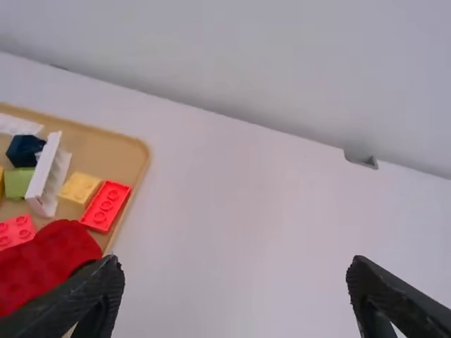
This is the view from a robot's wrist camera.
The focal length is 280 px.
Operator: what is distance of the pale yellow block at pixel x=81, y=189 to the camera
Tell me briefly.
Robot: 31.1 centimetres or so.
Operator: How much jaw opening does the red block at pixel x=106, y=206 require? Tell me briefly.
Robot: Close to 3.4 centimetres.
Operator: What distance is there between the red block at pixel x=106, y=206 and the pale yellow block at pixel x=81, y=189? Tell me briefly.
Robot: Somewhere around 3.4 centimetres.
